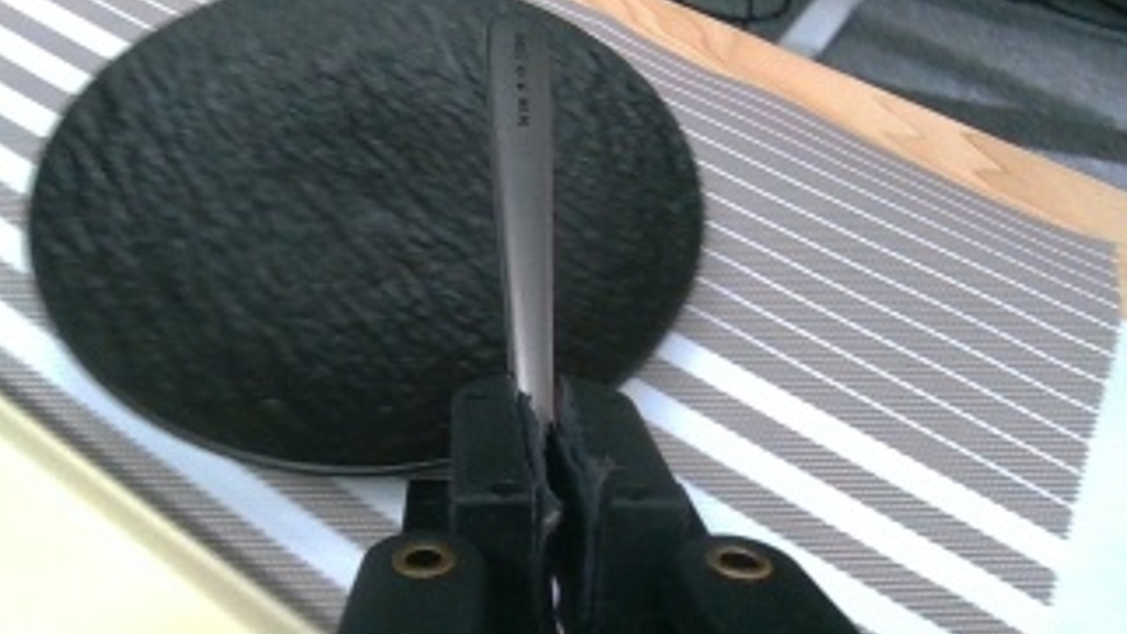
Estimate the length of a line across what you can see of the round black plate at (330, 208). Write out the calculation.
Physical span ≈ 20.0 cm
Edge pixels: (29, 227), (701, 227)
Apparent span = 701 − 29 = 672 px
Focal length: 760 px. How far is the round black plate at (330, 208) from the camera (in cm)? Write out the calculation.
Depth = focal length × physical span ÷ apparent span = 760 × 20.0 ÷ 672 = 22.6 cm
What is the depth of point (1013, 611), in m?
0.203
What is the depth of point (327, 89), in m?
0.275
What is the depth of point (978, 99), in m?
1.302
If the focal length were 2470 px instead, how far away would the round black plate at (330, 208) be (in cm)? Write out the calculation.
Depth = focal length × physical span ÷ apparent span = 2470 × 20.0 ÷ 672 = 73.5 cm
